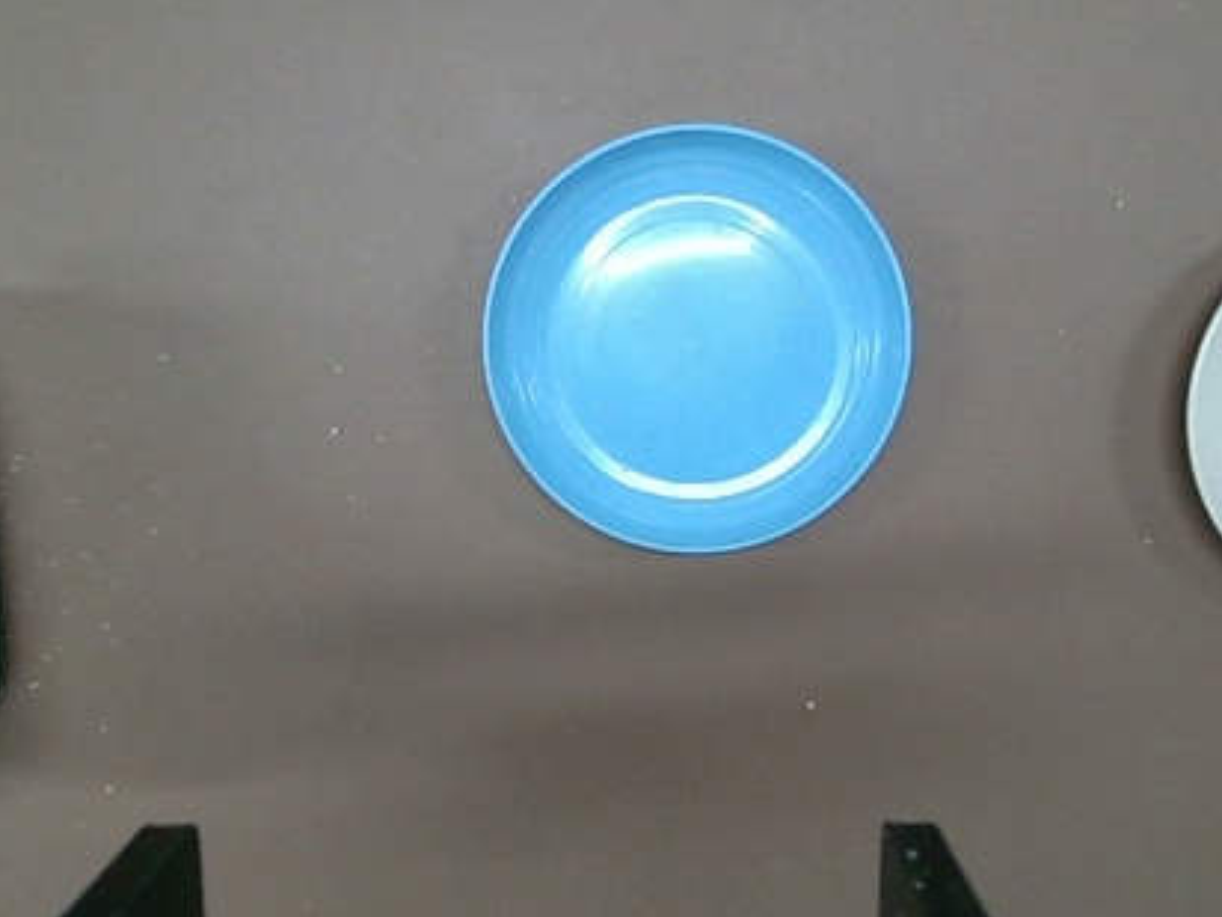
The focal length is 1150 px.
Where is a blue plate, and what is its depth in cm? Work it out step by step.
Location: (698, 319)
Edge pixels: (484, 338), (909, 338)
Size in pixels = 909 - 484 = 425 px
Real size ~ 19.7 cm
Distance = focal length * real size / size in pixels = 1150 * 19.7 / 425 = 53.3 cm
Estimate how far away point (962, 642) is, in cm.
56.5
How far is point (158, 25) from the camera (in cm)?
54.6
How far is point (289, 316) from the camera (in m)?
0.556
